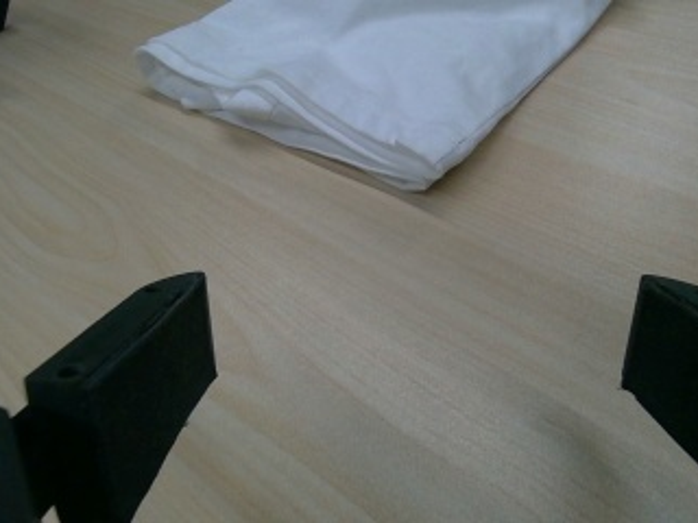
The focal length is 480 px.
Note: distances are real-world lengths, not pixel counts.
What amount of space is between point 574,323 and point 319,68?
14.3 centimetres

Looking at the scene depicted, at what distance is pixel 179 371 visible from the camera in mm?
79

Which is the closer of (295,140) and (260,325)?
(260,325)

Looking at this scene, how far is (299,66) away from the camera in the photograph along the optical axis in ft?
0.65

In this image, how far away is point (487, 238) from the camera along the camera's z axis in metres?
0.15

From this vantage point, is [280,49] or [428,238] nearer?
[428,238]

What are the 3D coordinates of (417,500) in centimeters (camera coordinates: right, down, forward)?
(1.6, 5.6, 10.9)

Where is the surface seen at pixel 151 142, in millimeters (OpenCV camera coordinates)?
(-87, -53, 213)

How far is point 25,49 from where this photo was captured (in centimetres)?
29.4

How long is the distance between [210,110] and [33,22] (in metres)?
0.19

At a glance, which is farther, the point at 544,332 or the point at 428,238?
the point at 428,238

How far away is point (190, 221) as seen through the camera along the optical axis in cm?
17.8

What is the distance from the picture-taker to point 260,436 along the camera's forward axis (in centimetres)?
12.4

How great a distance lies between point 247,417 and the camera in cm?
12.8

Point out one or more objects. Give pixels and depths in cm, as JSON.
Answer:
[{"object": "folded white cloth", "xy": [391, 70], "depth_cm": 19.8}]

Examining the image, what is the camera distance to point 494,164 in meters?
0.18

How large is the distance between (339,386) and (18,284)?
0.400 feet

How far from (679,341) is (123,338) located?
3.41 inches
